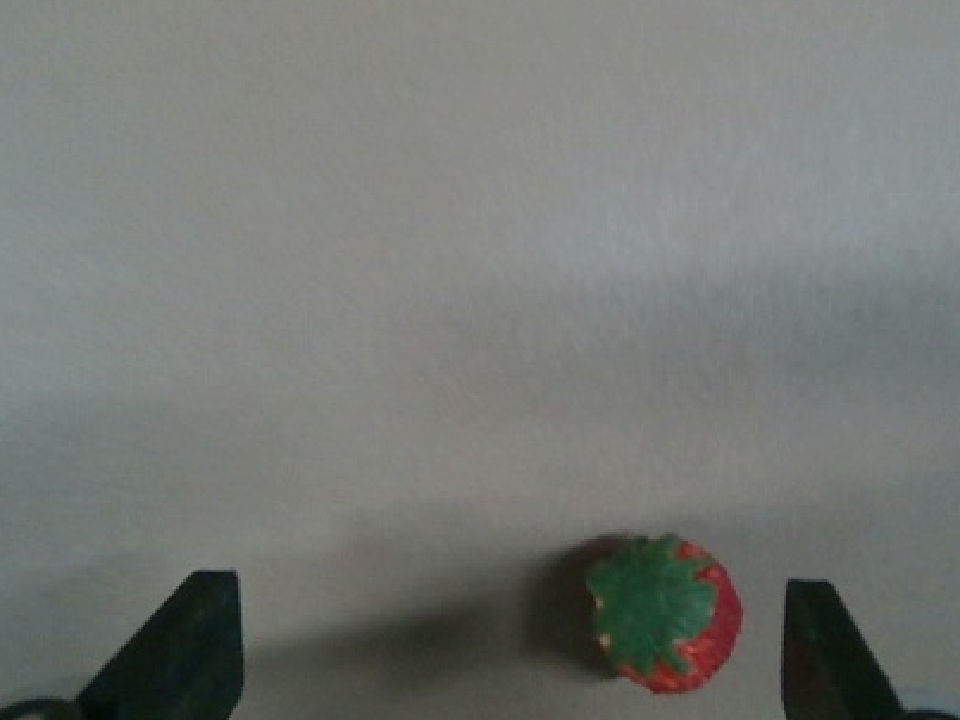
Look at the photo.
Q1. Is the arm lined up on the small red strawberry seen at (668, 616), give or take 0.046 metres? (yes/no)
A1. yes

